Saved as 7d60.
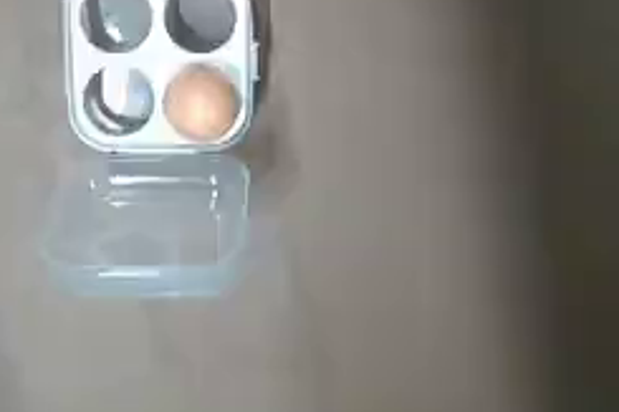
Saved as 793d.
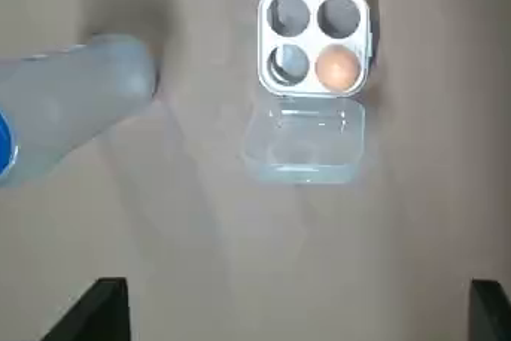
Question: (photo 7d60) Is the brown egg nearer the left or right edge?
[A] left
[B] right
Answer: A

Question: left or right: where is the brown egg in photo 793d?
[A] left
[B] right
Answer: B

